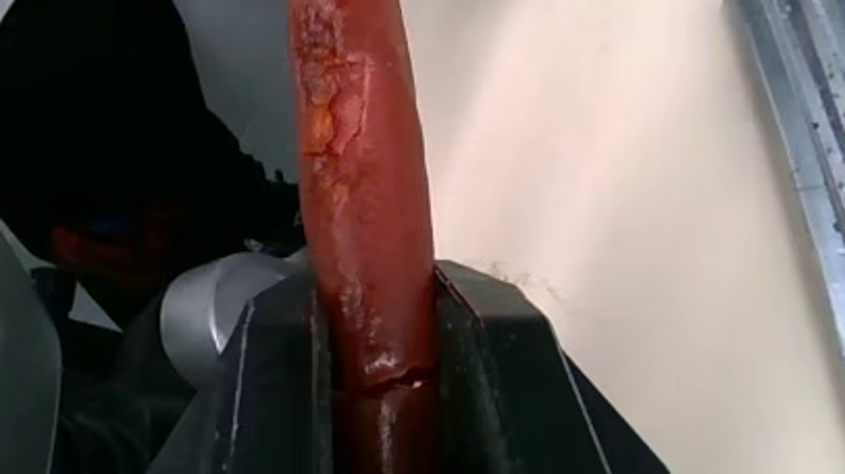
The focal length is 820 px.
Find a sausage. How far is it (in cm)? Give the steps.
Position in the image: (359, 186)
Opposite edges: (315, 276), (435, 266)
Size in pixels = √((435 - 315)² + (276 - 266)²) = 120 px
Physical size ≈ 1.3 cm
Depth = focal length × physical size / size in pixels = 820 × 1.3 / 120 = 8.9 cm
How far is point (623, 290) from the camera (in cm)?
25.3
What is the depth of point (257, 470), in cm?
6.1
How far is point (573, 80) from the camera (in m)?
0.297
